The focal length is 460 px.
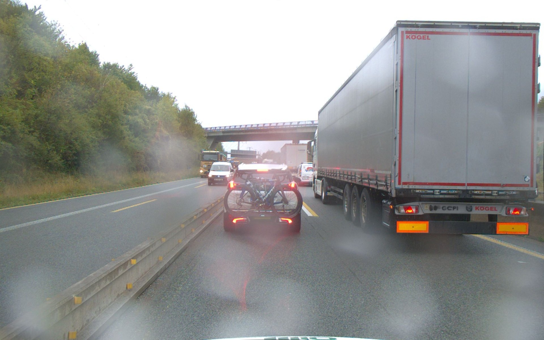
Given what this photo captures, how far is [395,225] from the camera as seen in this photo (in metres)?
7.98

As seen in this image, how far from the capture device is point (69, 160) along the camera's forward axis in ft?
100

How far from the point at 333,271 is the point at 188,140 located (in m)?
68.4

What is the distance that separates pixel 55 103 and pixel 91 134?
324 cm

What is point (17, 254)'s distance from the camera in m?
7.76

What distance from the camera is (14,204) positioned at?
54.4ft

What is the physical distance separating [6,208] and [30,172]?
898 cm

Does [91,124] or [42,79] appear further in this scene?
[91,124]

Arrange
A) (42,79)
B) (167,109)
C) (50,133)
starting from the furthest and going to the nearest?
(167,109), (42,79), (50,133)

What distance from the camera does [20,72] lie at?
1224 inches

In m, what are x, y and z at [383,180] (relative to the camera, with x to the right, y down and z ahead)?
(1.89, 0.23, 8.07)

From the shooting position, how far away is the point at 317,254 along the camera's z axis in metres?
8.13

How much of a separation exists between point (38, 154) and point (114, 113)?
38.4ft

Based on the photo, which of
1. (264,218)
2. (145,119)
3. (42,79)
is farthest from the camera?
(145,119)

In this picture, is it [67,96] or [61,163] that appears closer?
[61,163]

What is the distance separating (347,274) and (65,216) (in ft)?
32.5

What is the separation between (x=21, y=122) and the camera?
73.3 feet

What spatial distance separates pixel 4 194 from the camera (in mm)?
16646

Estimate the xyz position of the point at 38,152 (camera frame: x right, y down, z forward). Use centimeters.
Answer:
(-1328, -77, 2555)

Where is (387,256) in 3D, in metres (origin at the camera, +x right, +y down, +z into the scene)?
(1.92, 1.48, 7.94)

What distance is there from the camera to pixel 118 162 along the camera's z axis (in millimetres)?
39159

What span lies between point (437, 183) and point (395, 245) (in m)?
1.27
